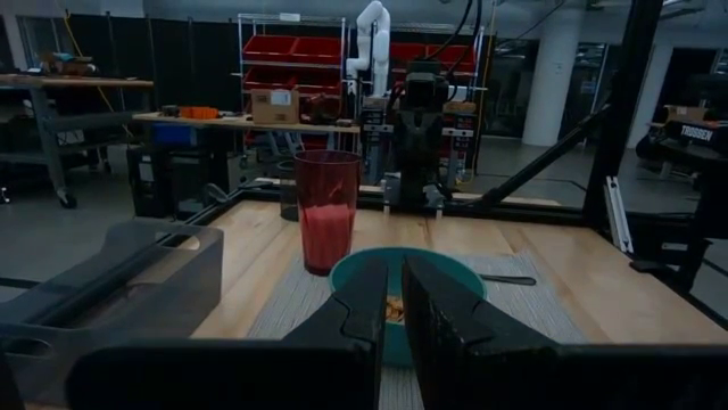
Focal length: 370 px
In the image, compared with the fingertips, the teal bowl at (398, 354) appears lower.
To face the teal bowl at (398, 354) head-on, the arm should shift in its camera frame down.
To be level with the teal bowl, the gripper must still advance 0.163 metres.
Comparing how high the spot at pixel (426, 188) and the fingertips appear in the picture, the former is higher.
